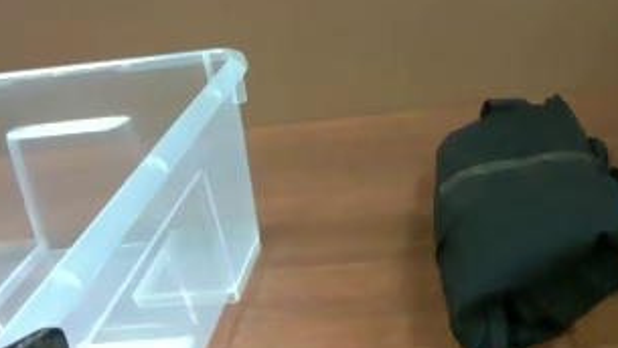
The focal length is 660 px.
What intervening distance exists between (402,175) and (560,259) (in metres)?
0.225

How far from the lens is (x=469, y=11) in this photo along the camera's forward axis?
0.568m

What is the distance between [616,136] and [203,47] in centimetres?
37.9

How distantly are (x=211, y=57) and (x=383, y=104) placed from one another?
0.790ft

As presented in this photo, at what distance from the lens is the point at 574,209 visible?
0.325 m

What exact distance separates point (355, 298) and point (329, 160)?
184 mm

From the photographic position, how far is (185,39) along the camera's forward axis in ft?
2.062

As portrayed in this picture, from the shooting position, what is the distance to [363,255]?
43.9 centimetres

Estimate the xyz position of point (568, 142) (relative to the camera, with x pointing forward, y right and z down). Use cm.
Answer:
(40.7, 16.8, -2.0)

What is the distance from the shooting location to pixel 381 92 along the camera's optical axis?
2.048ft

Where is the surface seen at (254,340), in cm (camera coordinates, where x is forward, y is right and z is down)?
(39.1, -2.9, 9.4)

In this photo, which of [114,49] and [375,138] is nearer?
[375,138]

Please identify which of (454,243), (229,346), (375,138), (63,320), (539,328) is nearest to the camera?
(63,320)

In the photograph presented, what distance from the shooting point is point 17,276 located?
1.649ft

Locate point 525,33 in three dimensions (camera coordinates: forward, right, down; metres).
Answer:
(0.570, 0.197, -0.128)

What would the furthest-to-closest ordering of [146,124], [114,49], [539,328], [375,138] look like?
1. [114,49]
2. [375,138]
3. [146,124]
4. [539,328]

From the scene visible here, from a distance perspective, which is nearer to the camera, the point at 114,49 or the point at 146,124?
the point at 146,124

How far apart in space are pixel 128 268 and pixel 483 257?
164mm

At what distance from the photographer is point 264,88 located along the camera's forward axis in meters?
0.642

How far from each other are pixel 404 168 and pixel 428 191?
0.041m

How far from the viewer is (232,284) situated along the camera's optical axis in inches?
16.54

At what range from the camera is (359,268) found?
16.89 inches
